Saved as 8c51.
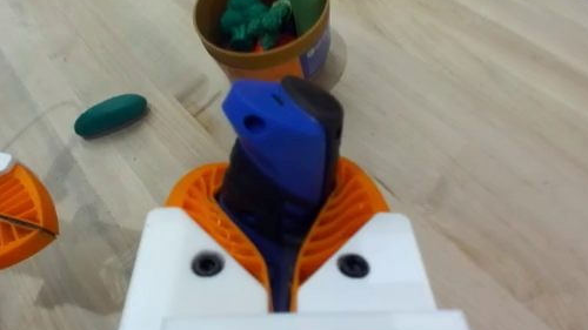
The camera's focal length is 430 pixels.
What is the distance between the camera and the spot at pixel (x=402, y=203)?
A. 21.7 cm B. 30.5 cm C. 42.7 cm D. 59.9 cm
C
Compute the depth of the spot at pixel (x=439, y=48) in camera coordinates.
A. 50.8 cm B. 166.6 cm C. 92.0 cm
A
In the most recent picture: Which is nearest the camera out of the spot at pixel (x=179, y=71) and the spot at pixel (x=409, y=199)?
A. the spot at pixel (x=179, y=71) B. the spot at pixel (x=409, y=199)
B
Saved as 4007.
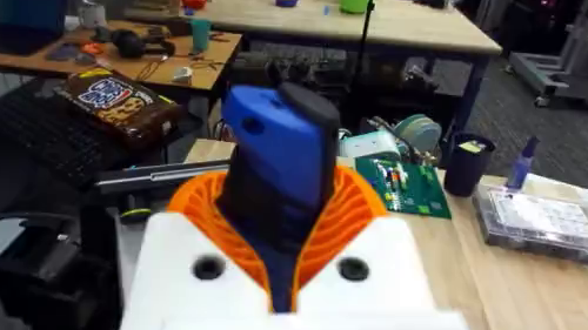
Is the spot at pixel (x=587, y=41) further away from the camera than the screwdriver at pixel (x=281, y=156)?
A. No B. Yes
B
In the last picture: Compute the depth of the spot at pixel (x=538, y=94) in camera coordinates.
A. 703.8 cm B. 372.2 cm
B
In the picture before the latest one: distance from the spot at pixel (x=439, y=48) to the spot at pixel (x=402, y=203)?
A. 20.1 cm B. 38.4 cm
A
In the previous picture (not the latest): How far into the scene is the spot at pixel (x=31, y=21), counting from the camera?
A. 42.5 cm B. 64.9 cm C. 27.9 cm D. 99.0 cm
B
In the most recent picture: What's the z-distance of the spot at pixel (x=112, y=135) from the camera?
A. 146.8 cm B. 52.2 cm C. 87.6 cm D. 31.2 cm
C
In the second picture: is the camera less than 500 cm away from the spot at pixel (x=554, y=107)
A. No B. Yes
B
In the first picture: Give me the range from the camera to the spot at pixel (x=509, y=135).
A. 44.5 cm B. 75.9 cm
A
